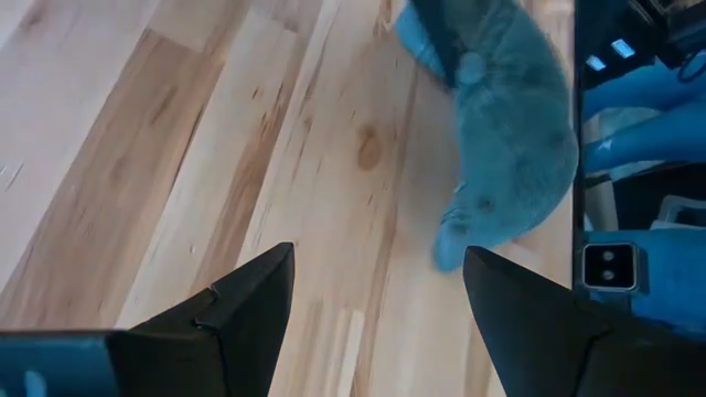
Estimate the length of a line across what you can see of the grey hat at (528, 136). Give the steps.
Real size ~ 7.0 cm
Endpoints: (457, 135), (576, 138)
Size in pixels = sqrt((576 - 457)**2 + (138 - 135)**2) = 119 px
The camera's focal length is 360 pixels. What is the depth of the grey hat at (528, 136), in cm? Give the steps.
Depth = focal length * real size / size in pixels = 360 * 7.0 / 119 = 21.2 cm
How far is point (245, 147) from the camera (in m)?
0.21
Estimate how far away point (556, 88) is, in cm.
19.9
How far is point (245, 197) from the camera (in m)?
0.21
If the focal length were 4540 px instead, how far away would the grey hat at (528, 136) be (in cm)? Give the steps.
Depth = focal length * real size / size in pixels = 4540 * 7.0 / 119 = 267.1 cm
